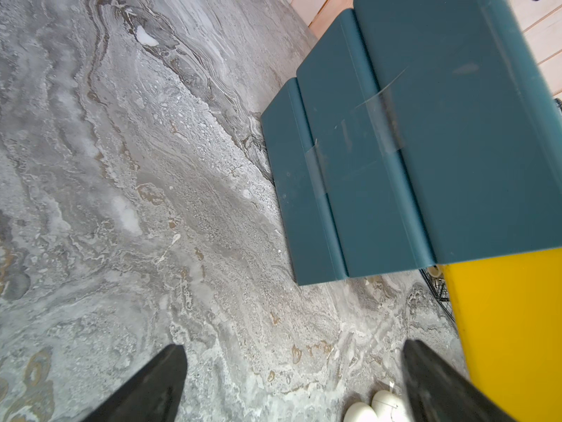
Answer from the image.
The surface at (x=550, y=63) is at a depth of 0.403 m.
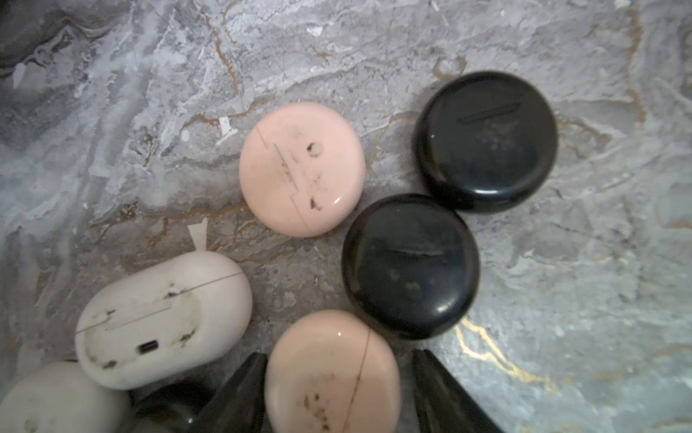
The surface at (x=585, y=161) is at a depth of 0.098 m.
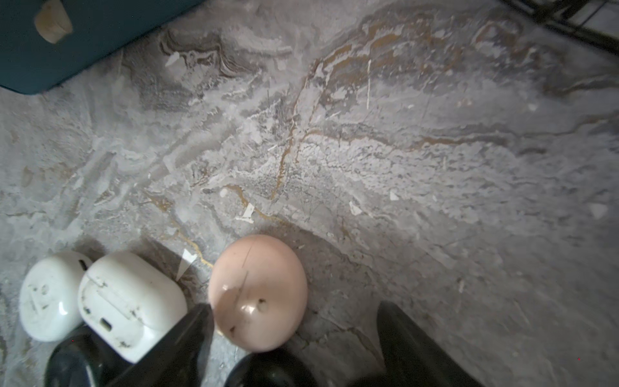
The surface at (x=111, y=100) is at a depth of 0.167 m.
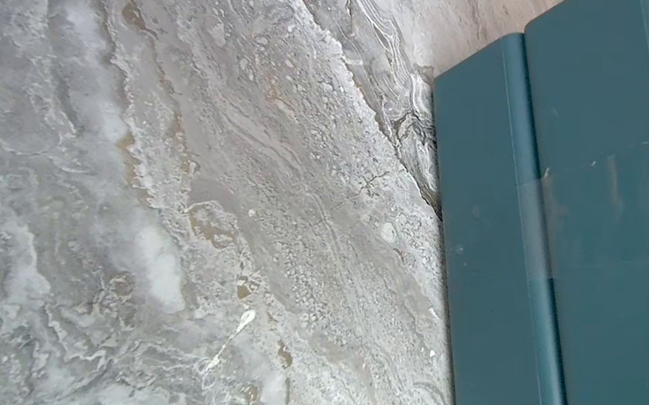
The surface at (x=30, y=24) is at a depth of 0.198 m.
